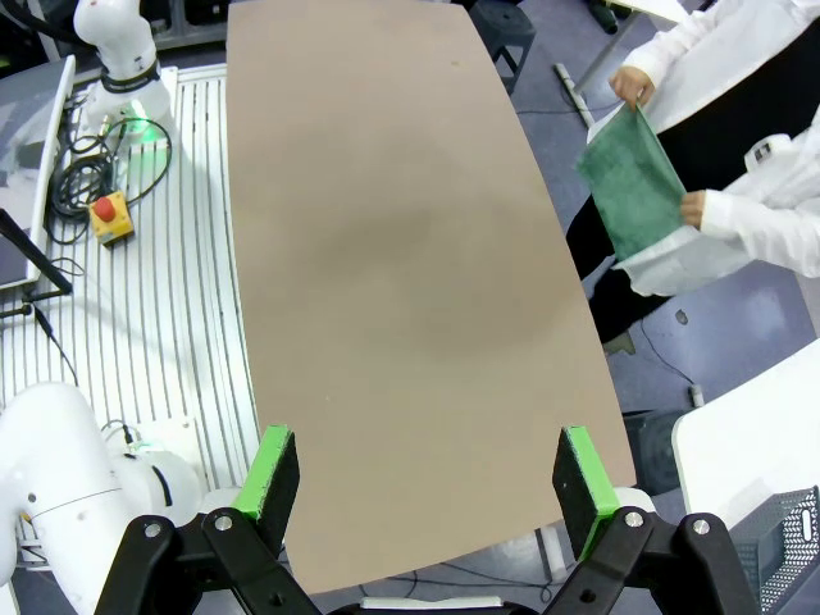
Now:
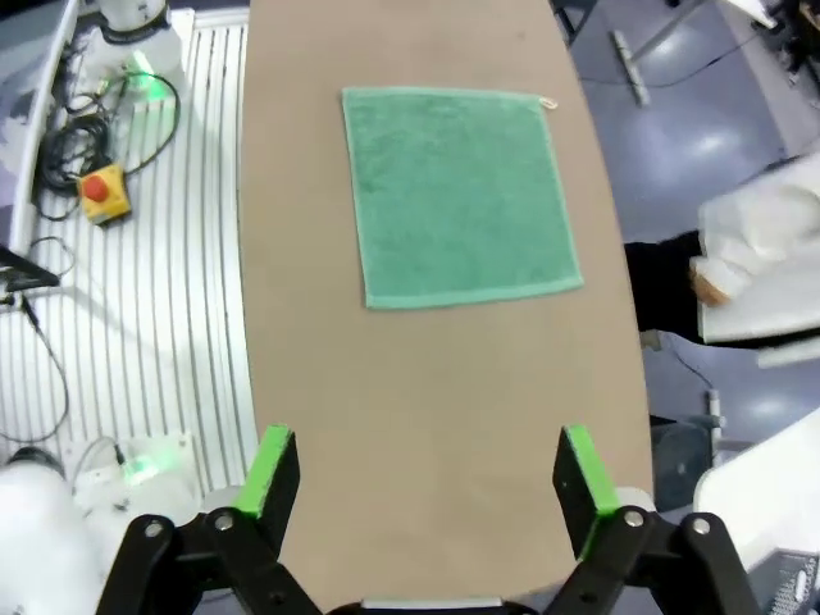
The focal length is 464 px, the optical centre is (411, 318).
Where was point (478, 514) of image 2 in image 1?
[458, 458]
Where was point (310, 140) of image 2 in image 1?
[285, 158]
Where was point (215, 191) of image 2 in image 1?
[206, 213]
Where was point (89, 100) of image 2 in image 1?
[92, 141]
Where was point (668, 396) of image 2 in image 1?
[648, 394]
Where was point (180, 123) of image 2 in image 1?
[172, 160]
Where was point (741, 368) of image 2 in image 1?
[719, 361]
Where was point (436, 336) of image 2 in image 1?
[401, 303]
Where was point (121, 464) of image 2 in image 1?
[129, 444]
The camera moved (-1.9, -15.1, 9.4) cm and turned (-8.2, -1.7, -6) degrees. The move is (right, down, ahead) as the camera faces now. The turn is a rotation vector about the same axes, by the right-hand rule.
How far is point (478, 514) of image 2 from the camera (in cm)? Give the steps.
Match in image 1: (458, 458)
Lens distortion: too large to triangulate
Depth ≈ 59.7 cm
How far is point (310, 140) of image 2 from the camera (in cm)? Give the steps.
Match in image 1: (285, 158)
Lens distortion: too large to triangulate
Depth ≈ 62.2 cm
